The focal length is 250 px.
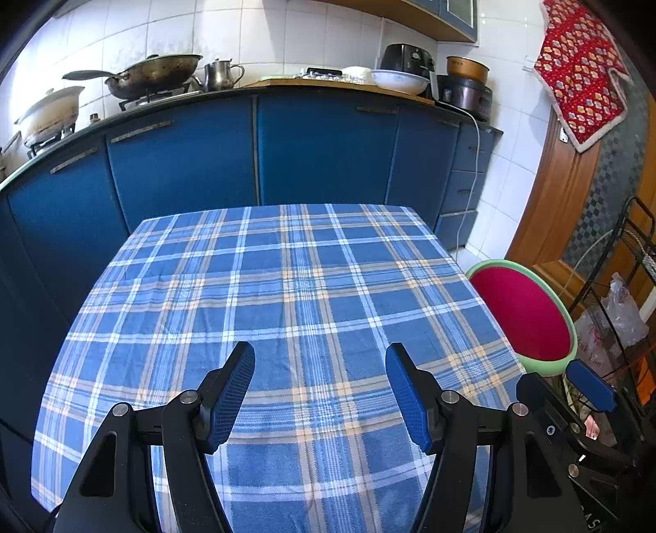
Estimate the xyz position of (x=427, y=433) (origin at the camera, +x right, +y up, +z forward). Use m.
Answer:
(0.032, -0.047, 0.062)

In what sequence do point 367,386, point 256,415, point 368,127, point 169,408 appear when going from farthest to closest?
point 368,127 > point 367,386 > point 256,415 > point 169,408

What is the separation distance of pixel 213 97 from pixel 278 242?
40.9 cm

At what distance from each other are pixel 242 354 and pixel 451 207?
4.178 feet

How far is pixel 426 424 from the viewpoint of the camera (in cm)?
6.5

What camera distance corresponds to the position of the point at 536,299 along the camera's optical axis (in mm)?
362

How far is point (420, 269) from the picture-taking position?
326mm

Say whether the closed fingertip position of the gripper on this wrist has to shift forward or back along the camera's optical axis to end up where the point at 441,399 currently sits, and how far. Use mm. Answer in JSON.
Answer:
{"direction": "back", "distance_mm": 58}

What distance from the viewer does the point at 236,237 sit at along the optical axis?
0.374 meters

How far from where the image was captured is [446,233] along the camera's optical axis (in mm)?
1211

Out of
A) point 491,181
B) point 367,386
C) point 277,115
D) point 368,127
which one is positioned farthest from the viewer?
point 491,181

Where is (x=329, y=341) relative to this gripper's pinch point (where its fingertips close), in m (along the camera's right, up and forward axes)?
(0.007, -0.024, 0.106)

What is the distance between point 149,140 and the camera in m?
0.413

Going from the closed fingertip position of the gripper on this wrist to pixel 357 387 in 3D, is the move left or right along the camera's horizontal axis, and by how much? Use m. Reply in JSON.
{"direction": "right", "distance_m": 0.030}

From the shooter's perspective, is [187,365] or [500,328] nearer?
[187,365]

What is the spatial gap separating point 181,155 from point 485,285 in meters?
0.713

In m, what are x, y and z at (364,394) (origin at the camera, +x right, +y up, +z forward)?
(0.035, -0.096, 0.195)

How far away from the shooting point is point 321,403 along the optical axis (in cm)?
18.9

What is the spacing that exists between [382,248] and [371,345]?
0.171 metres

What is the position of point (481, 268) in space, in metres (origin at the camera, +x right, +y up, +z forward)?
(0.282, 0.020, 0.385)

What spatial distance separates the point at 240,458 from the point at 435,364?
190mm

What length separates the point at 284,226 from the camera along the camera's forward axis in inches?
15.66

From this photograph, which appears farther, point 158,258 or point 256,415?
point 158,258

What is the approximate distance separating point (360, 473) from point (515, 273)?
17.57 inches

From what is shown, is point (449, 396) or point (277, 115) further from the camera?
point (277, 115)

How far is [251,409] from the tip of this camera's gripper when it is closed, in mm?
104

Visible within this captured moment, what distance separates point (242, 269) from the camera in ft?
1.031
